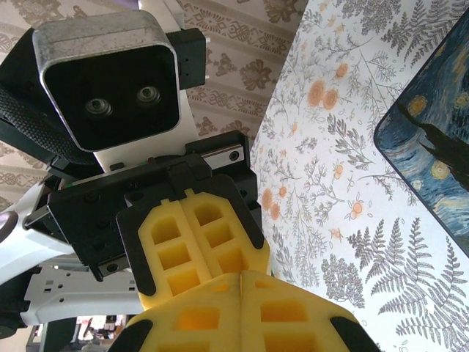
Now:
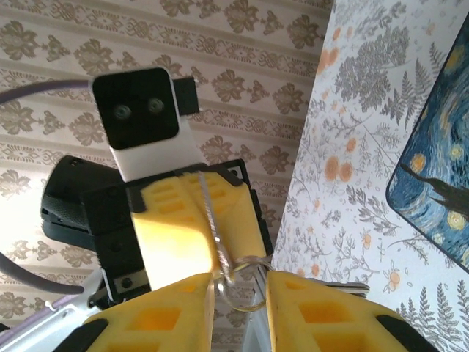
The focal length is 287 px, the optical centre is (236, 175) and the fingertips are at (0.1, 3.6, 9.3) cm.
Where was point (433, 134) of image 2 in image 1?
[442, 76]
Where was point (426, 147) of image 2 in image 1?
[431, 90]
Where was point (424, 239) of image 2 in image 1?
[395, 177]
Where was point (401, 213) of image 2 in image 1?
[385, 154]
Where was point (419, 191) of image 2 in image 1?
[410, 136]
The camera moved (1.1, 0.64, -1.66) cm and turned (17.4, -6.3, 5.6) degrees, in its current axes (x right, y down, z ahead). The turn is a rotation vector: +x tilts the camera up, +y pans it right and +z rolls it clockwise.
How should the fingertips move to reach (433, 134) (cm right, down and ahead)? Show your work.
Match in image 1: (442, 76)
Lens distortion: small
Without the rotation = (442, 76) rotated by (-17.4, 6.3, -5.6) degrees = (470, 141)
Disparity in x = 470 - 433 = 37 px
Pixels from centre = 470 - 236 = 234 px
Depth = (focal length * move right - pixels from centre * move ahead) / disparity = (287 * 1.1 - 234 * (-1.66)) / 37 = (315.7 - (-388.44)) / 37 = 704.14 / 37 = 19.0 cm
Right of the camera ~ 13.2 cm
Down from the camera ~ -2.8 cm
From the fingertips = (right, down, depth) - fingertips = (13.2, -2.8, 19.0) - (0.1, 3.6, 9.3) = (13.1, -6.4, 9.7) cm
Would closing now pinch that exact spot? no
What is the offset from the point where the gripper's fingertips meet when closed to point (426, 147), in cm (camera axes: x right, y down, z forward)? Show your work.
Match in image 1: (431, 90)
Lens distortion: small
Without the rotation = (431, 90) rotated by (-17.4, 6.3, -5.6) degrees = (463, 156)
Disparity in x = 463 - 426 = 37 px
Pixels from centre = 463 - 236 = 227 px
Depth = (focal length * move right - pixels from centre * move ahead) / disparity = (287 * 1.1 - 227 * (-1.66)) / 37 = (315.7 - (-376.82)) / 37 = 692.52 / 37 = 18.7 cm
Right of the camera ~ 12.6 cm
Down from the camera ~ -1.8 cm
From the fingertips = (right, down, depth) - fingertips = (12.6, -1.8, 18.7) - (0.1, 3.6, 9.3) = (12.5, -5.4, 9.4) cm
Would closing now pinch that exact spot? no
